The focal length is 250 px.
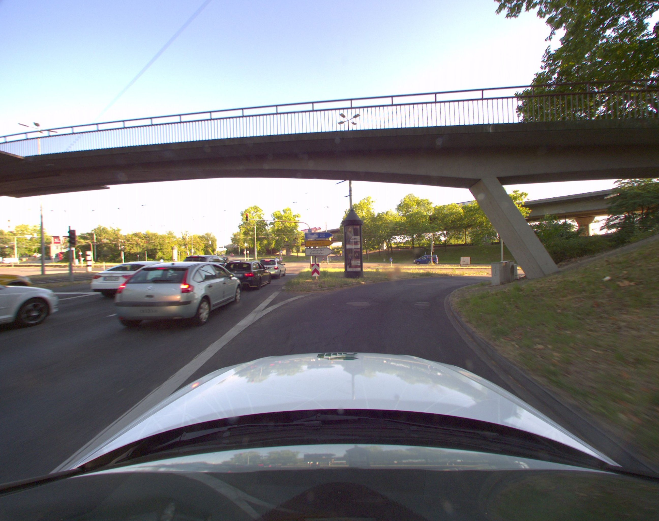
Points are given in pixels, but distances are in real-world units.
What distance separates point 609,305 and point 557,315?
98 centimetres

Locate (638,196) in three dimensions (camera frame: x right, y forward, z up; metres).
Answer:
(58.58, 47.54, 11.99)

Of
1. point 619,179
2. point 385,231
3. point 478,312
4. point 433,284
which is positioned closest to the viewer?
point 478,312

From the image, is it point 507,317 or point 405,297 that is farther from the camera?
point 405,297

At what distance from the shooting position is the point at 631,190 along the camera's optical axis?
44120 millimetres

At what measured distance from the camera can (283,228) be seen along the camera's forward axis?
75612 millimetres

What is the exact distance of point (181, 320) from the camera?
5.31 metres

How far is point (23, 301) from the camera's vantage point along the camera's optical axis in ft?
17.9

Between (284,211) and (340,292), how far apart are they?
230 ft

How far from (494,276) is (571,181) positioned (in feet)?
15.8

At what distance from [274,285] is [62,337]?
964 centimetres

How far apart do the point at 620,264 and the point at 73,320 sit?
48.3ft

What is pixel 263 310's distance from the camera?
25.0ft

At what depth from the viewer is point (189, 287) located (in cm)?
548

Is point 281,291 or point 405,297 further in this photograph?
point 281,291

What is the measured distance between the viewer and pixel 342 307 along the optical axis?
26.5 ft

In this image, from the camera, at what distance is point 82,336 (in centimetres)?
517

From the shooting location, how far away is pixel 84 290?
12.1 m

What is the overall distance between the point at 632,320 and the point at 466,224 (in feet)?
213

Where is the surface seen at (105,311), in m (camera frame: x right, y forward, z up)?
(-6.99, 7.53, -1.57)

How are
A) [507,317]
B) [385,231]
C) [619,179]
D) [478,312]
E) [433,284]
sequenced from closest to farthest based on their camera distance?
[507,317] < [478,312] < [619,179] < [433,284] < [385,231]

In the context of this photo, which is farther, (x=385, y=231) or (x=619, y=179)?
(x=385, y=231)

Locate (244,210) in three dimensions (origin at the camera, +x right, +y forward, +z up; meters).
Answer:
(-27.55, 75.95, 14.70)
